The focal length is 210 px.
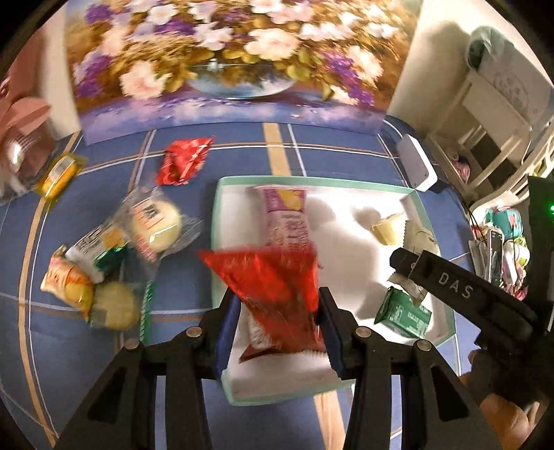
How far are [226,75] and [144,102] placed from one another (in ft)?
0.459

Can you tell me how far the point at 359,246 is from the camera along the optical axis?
0.250m

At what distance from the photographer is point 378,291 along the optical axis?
229 mm

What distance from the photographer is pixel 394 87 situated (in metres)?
0.277

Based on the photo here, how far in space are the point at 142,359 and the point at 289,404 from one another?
17.5 cm

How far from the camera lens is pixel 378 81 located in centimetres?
27.1

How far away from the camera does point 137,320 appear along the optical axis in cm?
16.8

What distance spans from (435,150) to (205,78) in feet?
1.956

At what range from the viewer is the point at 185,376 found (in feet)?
0.172

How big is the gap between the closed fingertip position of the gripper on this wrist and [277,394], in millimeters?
119

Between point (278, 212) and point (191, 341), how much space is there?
159 mm

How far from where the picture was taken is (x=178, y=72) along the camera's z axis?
0.725 feet

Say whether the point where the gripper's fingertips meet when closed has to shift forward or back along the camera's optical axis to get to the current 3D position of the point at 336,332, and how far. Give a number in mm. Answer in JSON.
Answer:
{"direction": "back", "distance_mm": 53}

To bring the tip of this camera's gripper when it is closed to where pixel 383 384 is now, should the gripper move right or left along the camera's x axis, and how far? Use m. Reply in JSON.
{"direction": "right", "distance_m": 0.033}

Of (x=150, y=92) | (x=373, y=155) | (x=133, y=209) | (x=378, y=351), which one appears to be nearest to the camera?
(x=378, y=351)

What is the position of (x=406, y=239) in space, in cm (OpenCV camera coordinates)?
(11.8, 0.2, 16.7)

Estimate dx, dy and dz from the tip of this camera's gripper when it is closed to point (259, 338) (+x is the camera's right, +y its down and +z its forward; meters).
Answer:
(-0.014, 0.052, 0.037)

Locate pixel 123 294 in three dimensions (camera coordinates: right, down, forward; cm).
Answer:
(-15.0, 5.6, 16.4)

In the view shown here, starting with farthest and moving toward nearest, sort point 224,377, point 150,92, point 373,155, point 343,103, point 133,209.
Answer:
point 373,155 > point 343,103 > point 150,92 > point 133,209 > point 224,377

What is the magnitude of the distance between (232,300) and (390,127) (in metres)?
0.509

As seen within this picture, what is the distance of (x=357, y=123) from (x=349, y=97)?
0.061 m

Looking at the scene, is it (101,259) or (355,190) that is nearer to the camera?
(101,259)

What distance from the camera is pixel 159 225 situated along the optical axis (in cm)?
18.0

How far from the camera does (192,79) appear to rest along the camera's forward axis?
23.6 cm

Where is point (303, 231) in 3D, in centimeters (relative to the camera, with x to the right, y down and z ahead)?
(2.7, -0.6, 20.8)

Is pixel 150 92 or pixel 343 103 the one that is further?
pixel 343 103
